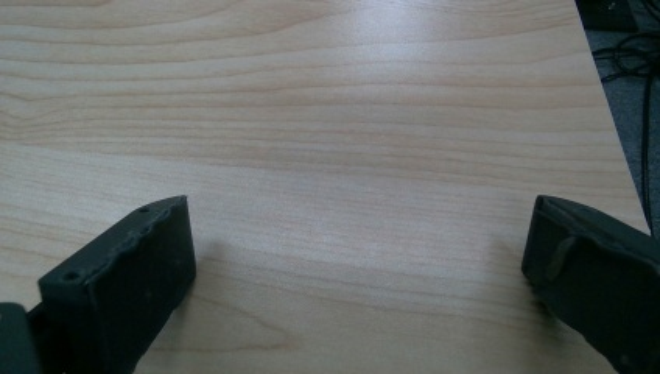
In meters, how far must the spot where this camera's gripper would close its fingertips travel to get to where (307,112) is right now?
0.038

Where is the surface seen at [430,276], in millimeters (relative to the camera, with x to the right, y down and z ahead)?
(28, 25, 95)

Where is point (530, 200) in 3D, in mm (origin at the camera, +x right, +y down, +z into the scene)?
(63, 4, 105)

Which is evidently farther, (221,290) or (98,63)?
(98,63)

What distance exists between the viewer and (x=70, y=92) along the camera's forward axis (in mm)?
125

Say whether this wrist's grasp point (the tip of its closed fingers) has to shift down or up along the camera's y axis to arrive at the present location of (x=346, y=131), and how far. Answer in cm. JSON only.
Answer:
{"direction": "up", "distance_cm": 2.6}

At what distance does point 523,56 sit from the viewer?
0.133 m

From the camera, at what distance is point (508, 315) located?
9.0 centimetres

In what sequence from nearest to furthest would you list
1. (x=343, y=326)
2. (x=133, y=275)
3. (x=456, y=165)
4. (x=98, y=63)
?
(x=133, y=275) < (x=343, y=326) < (x=456, y=165) < (x=98, y=63)

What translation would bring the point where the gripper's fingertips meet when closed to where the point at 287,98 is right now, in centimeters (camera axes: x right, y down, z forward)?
(-2.4, -3.9, 1.1)

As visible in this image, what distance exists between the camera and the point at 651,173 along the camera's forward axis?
0.862 meters

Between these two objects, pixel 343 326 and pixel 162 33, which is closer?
pixel 343 326

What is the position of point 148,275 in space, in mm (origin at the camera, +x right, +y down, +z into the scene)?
(-36, 18, 67)

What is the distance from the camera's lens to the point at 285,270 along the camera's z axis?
0.096 metres

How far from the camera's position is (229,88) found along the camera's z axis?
0.126 metres

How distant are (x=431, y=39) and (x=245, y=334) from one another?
12.7 cm

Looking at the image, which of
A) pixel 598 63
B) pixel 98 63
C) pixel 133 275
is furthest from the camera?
pixel 598 63

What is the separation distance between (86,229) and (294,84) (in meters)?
0.083

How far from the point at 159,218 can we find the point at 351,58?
9.5cm

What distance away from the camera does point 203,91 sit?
0.412ft

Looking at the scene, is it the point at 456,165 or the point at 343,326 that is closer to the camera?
the point at 343,326

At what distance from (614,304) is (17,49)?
8.14 inches

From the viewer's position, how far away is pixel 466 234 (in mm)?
101

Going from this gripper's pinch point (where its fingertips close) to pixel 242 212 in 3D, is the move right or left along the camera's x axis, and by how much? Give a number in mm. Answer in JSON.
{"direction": "left", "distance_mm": 36}

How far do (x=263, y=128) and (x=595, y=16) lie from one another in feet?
4.808

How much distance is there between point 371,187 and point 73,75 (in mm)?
122

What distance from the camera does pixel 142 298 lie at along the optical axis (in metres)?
0.066
